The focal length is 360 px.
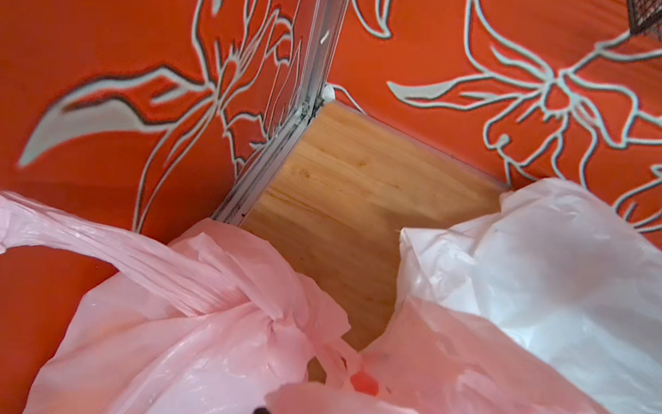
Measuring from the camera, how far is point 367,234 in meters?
0.486

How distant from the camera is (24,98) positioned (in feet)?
0.454

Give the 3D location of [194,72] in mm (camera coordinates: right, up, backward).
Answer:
(-101, 92, -259)

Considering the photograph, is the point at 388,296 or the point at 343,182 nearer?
the point at 388,296

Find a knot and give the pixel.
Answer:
(279,326)

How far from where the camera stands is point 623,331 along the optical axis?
0.455m

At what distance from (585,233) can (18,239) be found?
0.557 meters

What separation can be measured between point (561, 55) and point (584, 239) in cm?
20.2

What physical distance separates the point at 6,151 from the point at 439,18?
478mm

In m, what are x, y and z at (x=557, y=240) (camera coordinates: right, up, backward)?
(0.259, -0.038, -0.475)

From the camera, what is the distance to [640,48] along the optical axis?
0.440m

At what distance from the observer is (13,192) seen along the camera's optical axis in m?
0.150

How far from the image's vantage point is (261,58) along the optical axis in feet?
1.193

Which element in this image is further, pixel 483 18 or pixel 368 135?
pixel 368 135

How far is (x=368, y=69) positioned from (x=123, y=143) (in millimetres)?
419

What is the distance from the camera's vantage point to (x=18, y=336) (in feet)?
0.622

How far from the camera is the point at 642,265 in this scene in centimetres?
48.7

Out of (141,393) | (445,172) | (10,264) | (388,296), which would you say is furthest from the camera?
(445,172)
